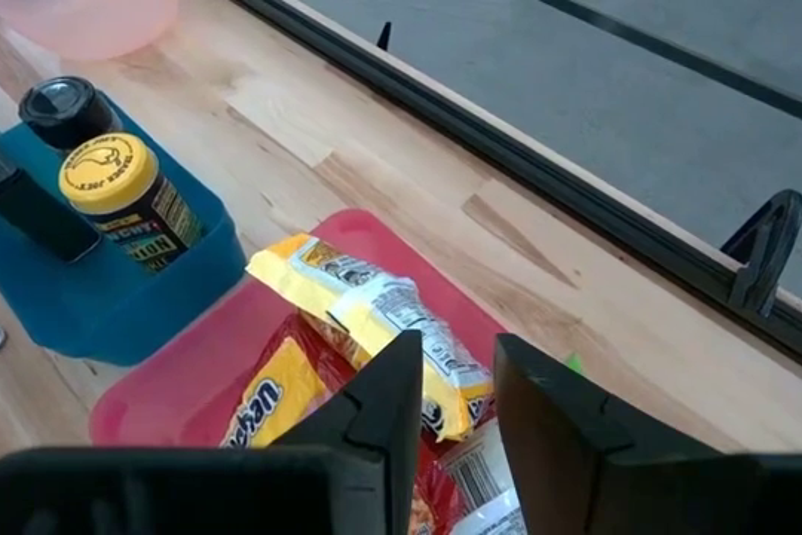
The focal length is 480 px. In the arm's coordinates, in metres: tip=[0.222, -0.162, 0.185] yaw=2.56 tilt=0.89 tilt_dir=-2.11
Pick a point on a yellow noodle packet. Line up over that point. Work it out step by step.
Yellow noodle packet: pixel (363, 305)
Spot straight below the gripper: (454, 436)
Offset right in the picture ≈ -0.037 m
Offset up in the picture ≈ 0.051 m
Picture right, in the arm's axes = (cos(yaw), sin(yaw)) = (cos(2.56), sin(2.56)) = (-0.836, 0.549)
Picture up, in the arm's axes = (-sin(yaw), cos(yaw)) = (-0.549, -0.836)
Move = offset right × picture right + offset up × picture up = -0.037 × (-0.836, 0.549) + 0.051 × (-0.549, -0.836) = (0.003, -0.063) m
New position = tip + move = (0.222, -0.162) + (0.003, -0.063) = (0.225, -0.225) m
Distance to move = √(0.003² + (-0.063)²) = 0.063 m
Lined up to begin with (within 0.02 m)? 0.063 ≥ 0.02, so no
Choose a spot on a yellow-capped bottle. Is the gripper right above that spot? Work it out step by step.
Yellow-capped bottle: pixel (119, 190)
Spot straight below the gripper: (454, 436)
Offset right in the picture ≈ -0.173 m
Offset up in the picture ≈ 0.125 m
Picture right, in the arm's axes = (cos(yaw), sin(yaw)) = (cos(2.56), sin(2.56)) = (-0.836, 0.549)
Picture up, in the arm's axes = (-sin(yaw), cos(yaw)) = (-0.549, -0.836)
Move = offset right × picture right + offset up × picture up = -0.173 × (-0.836, 0.549) + 0.125 × (-0.549, -0.836) = (0.076, -0.199) m
New position = tip + move = (0.222, -0.162) + (0.076, -0.199) = (0.298, -0.361) m
Distance to move = √(0.076² + (-0.199)²) = 0.213 m
Lined up (within 0.02 m)? 0.213 ≥ 0.02, so no
